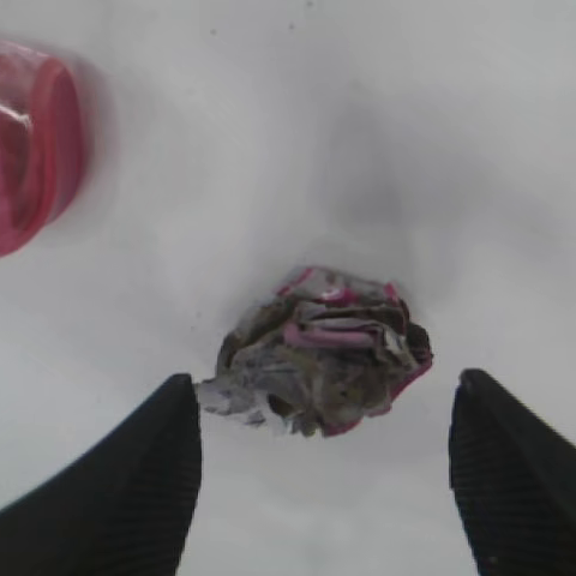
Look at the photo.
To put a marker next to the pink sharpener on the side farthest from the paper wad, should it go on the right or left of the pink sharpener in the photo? left
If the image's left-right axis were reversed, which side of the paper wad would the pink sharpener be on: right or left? right
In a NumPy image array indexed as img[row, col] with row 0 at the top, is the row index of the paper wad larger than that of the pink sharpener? yes
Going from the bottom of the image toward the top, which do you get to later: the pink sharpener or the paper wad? the pink sharpener
